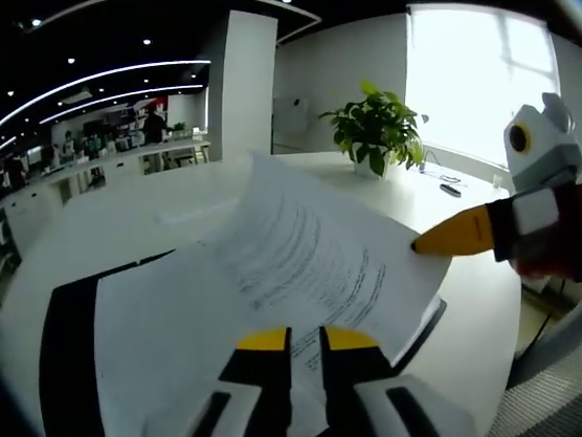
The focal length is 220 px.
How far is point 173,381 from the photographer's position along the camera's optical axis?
127 millimetres

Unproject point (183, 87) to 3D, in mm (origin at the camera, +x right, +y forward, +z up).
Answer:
(-3285, 5222, 3944)

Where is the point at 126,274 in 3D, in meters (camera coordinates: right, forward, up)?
(-0.242, 0.248, -0.077)

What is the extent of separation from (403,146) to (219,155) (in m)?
2.492

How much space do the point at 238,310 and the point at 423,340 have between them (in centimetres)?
19.5

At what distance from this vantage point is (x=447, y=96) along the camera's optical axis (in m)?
1.569

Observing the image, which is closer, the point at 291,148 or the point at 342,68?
the point at 342,68

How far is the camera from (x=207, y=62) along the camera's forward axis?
386.7cm

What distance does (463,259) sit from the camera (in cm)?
30.0

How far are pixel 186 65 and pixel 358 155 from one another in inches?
243.89

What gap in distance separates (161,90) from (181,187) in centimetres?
665.1

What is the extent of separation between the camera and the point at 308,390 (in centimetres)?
13.0

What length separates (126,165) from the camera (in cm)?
168.7

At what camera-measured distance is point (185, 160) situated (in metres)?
3.645

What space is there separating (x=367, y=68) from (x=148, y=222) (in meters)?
2.887

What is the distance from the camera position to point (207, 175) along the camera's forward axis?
763 millimetres

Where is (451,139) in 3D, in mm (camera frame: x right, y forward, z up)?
(1592, 1679, 814)

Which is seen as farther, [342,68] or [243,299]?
[342,68]

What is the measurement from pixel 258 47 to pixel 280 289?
3.160 meters

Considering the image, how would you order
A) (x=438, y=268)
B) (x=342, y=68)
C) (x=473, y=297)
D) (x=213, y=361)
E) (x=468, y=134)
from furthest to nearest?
1. (x=342, y=68)
2. (x=468, y=134)
3. (x=473, y=297)
4. (x=213, y=361)
5. (x=438, y=268)

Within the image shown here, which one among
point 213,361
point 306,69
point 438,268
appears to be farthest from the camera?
point 306,69

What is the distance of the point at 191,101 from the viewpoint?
18.222 feet

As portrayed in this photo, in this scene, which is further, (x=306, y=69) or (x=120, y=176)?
(x=306, y=69)
